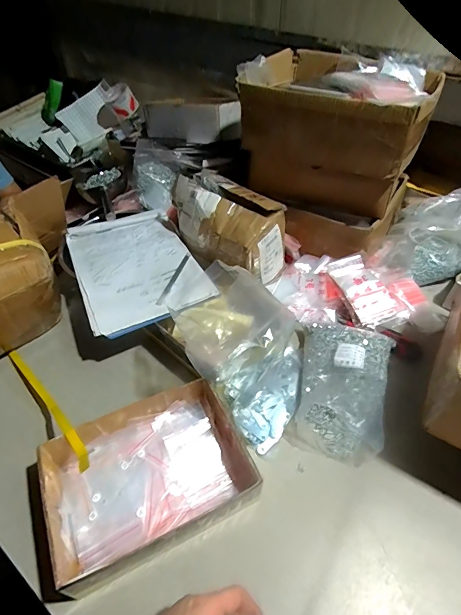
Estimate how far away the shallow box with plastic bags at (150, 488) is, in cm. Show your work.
Edge pixels: (49, 552), (245, 446)
Physical size ≈ 30.2 cm
Size in pixels = sqrt((245 - 49)^2 + (552 - 446)^2) = 223 px
Focal length ≈ 380 px
Depth = focal length * physical size / size in pixels = 380 * 30.2 / 223 = 51.5 cm
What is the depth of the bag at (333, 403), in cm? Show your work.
Edge pixels: (358, 328), (332, 458)
Physical size ≈ 21.2 cm
Size in pixels = sqrt((358 - 332)^2 + (458 - 328)^2) = 133 px
Depth = focal length * physical size / size in pixels = 380 * 21.2 / 133 = 60.6 cm
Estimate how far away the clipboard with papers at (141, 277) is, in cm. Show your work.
Edge pixels: (88, 322), (215, 285)
Physical size ≈ 25.7 cm
Size in pixels = sqrt((215 - 88)^2 + (322 - 285)^2) = 132 px
Depth = focal length * physical size / size in pixels = 380 * 25.7 / 132 = 74.0 cm
